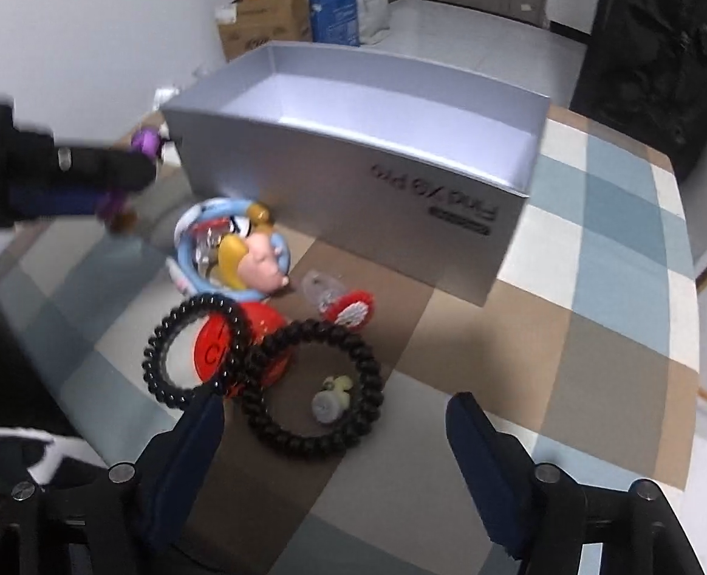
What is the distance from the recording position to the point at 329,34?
3.657 feet

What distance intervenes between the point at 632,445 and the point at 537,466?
9.3 centimetres

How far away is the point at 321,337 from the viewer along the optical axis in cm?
13.3

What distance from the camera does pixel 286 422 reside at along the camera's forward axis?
0.131 m

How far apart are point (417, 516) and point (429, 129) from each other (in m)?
0.199

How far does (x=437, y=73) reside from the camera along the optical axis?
177mm

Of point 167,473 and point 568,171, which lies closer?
point 167,473

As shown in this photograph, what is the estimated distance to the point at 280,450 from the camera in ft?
0.396

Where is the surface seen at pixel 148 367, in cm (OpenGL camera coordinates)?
(-8.5, -3.3, -13.7)

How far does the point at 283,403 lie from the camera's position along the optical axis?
136mm

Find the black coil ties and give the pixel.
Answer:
(315, 389)

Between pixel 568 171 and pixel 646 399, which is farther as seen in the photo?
pixel 568 171

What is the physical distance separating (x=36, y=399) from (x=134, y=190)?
4.55 inches

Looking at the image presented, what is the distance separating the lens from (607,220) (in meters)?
0.187

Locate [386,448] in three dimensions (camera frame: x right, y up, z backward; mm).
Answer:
(12, -57, -125)

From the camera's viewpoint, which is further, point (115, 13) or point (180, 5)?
point (180, 5)

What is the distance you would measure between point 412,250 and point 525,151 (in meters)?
0.098

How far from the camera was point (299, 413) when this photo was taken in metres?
0.133
